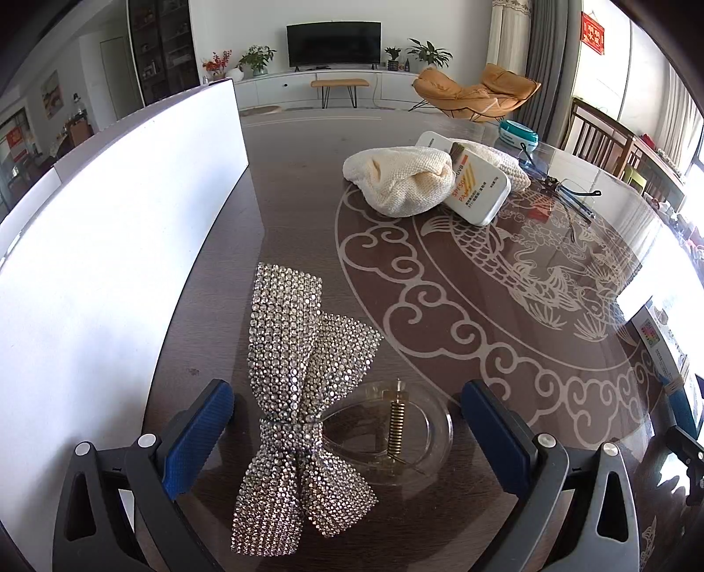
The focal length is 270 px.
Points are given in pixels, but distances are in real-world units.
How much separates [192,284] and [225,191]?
0.099m

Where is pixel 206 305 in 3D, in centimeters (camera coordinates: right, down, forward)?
(-8.0, 0.0, 14.3)

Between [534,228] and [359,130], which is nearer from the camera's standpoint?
[534,228]

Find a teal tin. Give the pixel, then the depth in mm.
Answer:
(518, 132), 299 mm

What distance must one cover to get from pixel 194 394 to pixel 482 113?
1896 mm

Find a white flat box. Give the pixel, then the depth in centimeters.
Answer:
(479, 189), 16.6 centimeters

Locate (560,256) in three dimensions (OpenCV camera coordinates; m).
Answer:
(0.176, -0.040, 0.167)

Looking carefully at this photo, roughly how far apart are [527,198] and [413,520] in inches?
11.32

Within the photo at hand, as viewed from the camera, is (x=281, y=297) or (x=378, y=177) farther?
(x=378, y=177)

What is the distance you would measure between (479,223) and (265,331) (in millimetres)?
165

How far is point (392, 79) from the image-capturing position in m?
1.827

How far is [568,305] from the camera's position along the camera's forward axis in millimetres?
140

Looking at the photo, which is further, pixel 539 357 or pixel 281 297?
pixel 539 357

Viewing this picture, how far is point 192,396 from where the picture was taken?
11.1 centimetres

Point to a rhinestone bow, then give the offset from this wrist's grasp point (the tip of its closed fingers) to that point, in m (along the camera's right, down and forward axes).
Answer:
(299,374), offset (-0.013, -0.014, -0.051)

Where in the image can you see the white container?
[110, 229]

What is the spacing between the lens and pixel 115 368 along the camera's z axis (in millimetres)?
84

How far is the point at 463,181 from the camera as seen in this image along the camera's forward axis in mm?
174

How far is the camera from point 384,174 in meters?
0.148

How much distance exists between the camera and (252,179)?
228 millimetres

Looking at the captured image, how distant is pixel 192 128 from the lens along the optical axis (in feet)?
0.432
